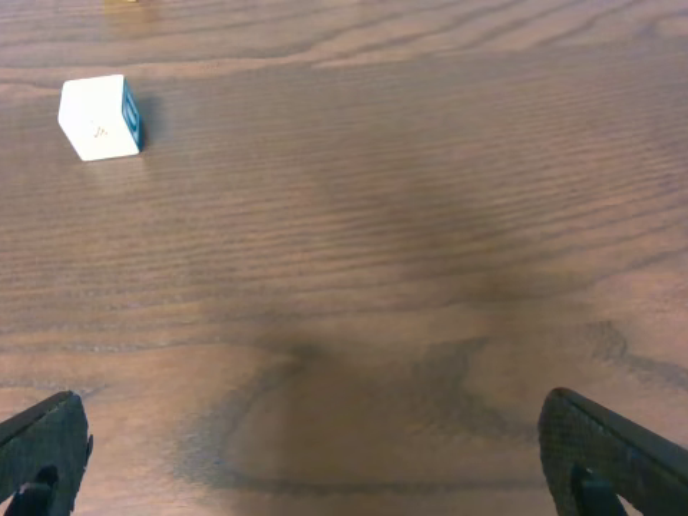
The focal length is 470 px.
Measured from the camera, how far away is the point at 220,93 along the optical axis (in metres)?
0.27

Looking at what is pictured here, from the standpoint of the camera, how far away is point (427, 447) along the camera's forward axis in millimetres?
178

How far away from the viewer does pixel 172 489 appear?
0.17 metres

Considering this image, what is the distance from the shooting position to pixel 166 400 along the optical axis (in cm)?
18.0

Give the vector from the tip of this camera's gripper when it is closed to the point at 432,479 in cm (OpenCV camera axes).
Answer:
(4.0, 4.7, 7.8)

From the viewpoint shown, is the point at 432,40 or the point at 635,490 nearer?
the point at 635,490

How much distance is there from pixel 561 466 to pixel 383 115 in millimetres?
213

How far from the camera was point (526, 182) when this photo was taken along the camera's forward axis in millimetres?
245

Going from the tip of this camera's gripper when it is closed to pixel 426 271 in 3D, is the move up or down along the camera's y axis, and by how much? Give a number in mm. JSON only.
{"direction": "up", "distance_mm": 28}

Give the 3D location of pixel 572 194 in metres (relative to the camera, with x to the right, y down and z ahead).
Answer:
(0.114, -0.032, 0.243)

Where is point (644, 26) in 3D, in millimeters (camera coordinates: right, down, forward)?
(194, -150, 315)

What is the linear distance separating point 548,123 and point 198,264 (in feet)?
0.67

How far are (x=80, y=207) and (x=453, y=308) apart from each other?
18.7 centimetres

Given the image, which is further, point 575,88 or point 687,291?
point 575,88

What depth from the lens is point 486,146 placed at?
0.26 metres

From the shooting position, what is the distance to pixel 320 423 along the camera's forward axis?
7.09 inches

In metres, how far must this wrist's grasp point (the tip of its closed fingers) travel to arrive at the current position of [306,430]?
0.09

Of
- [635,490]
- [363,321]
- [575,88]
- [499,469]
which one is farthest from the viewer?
[575,88]

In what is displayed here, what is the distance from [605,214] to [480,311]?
87 millimetres

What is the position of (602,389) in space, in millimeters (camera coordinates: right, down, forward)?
(103, 52, 193)

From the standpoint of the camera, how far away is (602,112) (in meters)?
0.27

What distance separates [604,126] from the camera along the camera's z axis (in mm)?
268

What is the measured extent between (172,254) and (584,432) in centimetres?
18.2

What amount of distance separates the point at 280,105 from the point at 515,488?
0.714 feet

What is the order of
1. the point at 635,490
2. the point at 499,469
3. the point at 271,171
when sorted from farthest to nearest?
the point at 271,171, the point at 499,469, the point at 635,490

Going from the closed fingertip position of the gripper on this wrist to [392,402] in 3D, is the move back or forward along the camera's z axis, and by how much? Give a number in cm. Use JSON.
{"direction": "forward", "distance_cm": 9.1}
